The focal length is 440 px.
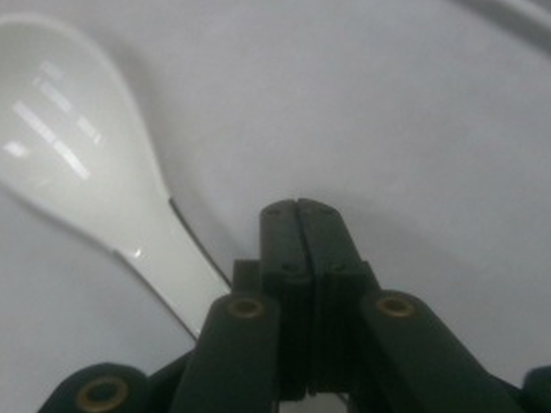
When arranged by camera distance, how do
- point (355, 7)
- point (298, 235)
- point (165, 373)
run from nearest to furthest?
point (165, 373), point (298, 235), point (355, 7)

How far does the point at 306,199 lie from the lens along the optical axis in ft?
0.389

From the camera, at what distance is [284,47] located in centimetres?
12.9

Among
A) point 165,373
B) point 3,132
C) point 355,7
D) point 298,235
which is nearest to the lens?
point 165,373

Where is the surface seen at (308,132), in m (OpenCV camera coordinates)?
(0.009, -0.020, 0.123)

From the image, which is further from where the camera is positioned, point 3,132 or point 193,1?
point 193,1

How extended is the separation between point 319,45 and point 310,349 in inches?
3.49

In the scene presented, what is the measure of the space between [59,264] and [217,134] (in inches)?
2.24

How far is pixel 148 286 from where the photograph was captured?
0.381ft

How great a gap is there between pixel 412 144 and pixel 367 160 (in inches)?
0.50

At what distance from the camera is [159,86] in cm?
12.9

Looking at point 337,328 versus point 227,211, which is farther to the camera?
point 227,211

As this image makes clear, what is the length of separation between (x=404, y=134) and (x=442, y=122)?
0.43 inches

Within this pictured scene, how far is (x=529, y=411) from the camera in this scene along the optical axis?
0.055 meters

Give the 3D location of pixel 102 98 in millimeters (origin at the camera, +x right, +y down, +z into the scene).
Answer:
(-43, -27, 107)

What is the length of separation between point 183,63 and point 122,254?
0.192 ft

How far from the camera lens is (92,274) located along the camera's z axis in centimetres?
11.8

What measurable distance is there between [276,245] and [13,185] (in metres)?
0.086

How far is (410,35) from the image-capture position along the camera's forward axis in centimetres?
12.7

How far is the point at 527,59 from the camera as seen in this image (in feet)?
0.403

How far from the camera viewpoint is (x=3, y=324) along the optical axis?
0.116 metres

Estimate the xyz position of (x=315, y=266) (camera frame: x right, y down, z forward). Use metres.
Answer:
(0.007, 0.010, 0.077)
